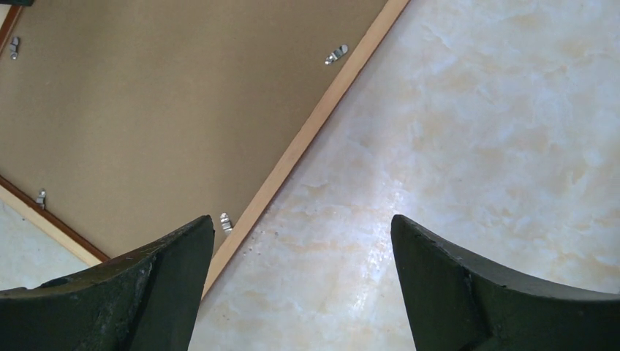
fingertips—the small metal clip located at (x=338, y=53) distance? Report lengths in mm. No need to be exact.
189 millimetres, roughly.
